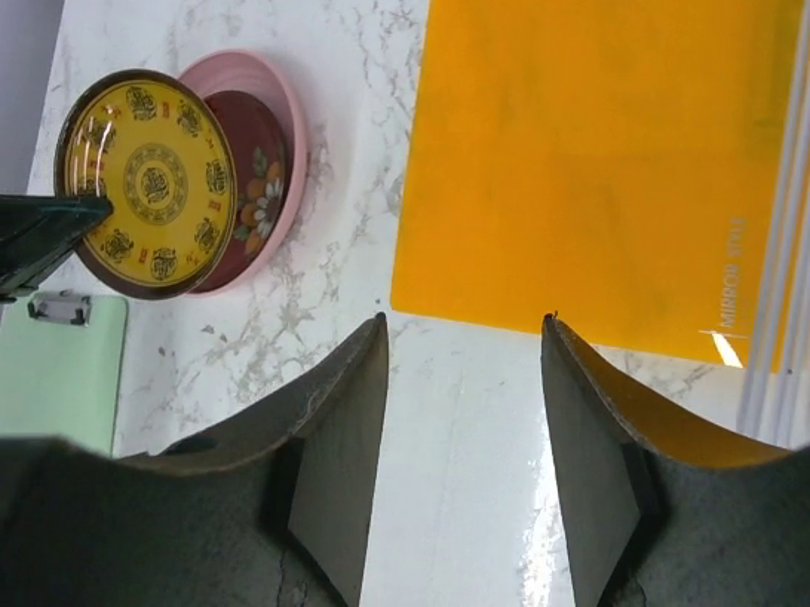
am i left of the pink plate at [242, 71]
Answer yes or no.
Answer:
No.
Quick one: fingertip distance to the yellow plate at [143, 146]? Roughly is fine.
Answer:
343 millimetres.
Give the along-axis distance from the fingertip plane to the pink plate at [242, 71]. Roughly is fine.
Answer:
334 millimetres.
